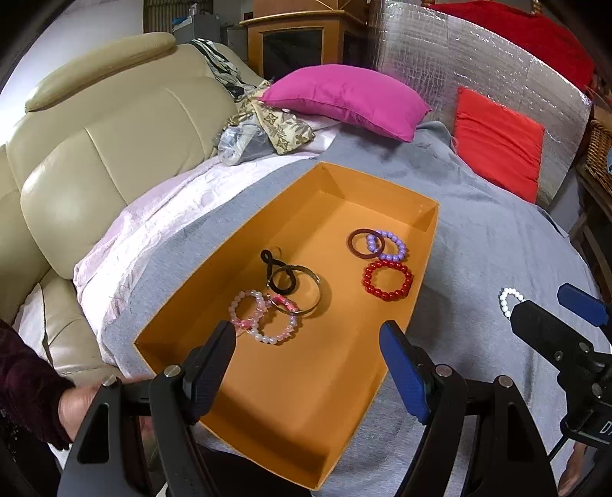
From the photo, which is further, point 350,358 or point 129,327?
point 129,327

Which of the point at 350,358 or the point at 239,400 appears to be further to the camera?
the point at 350,358

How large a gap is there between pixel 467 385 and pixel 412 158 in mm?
556

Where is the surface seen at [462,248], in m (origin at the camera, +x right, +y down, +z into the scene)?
(0.256, -0.024, 0.322)

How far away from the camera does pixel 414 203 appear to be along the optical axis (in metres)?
0.317

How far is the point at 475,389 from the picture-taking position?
0.060 metres

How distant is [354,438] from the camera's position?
17.0cm

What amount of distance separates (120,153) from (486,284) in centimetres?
72.1

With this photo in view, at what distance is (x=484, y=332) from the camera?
9.04 inches

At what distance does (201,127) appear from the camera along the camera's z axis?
49.3cm

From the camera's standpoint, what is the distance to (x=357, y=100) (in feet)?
1.308

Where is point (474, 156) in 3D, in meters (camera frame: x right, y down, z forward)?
(0.573, -0.361, 0.585)

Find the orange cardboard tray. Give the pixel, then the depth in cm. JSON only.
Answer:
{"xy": [344, 350], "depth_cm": 22.3}

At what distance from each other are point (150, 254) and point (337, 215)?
30.0cm

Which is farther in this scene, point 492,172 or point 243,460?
point 492,172

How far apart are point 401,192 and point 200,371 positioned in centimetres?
33.7

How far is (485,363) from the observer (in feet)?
0.661

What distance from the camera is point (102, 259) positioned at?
323 mm
